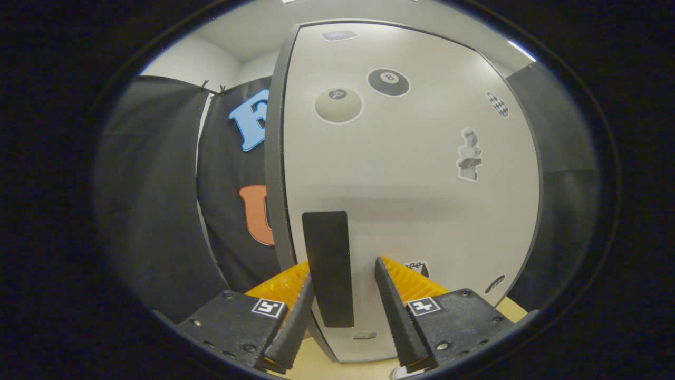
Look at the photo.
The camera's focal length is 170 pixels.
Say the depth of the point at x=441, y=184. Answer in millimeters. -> 146 mm
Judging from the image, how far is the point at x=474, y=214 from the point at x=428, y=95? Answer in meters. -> 0.163 m
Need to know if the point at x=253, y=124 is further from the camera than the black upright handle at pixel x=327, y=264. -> yes
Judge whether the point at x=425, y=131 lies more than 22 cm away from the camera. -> no
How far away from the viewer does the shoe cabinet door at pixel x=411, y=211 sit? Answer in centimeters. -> 14.7 cm
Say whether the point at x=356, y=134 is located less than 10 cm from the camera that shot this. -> no
